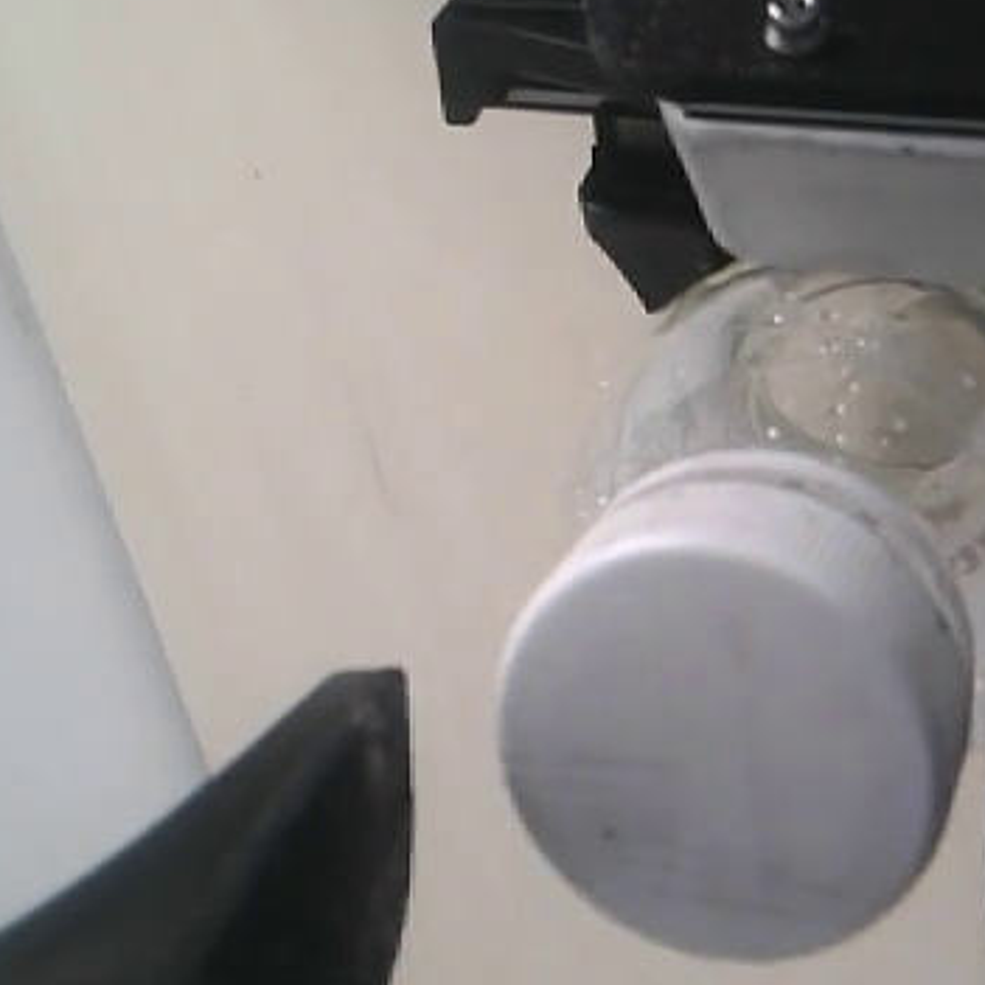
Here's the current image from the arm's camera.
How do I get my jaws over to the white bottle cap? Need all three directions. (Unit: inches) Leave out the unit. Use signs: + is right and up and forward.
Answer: 0.1, 0.5, -0.1
